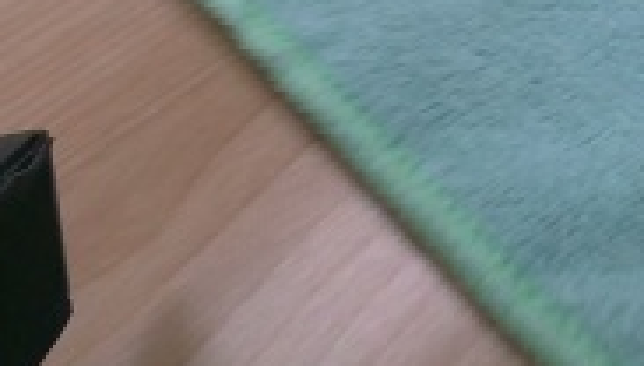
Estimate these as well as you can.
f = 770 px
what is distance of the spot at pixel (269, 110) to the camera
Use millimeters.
135 mm
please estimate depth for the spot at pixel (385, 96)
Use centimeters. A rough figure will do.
13 cm
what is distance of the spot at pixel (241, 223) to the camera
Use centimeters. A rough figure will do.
13 cm
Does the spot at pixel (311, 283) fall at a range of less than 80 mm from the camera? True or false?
false
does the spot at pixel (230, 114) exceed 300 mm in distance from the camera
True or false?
false
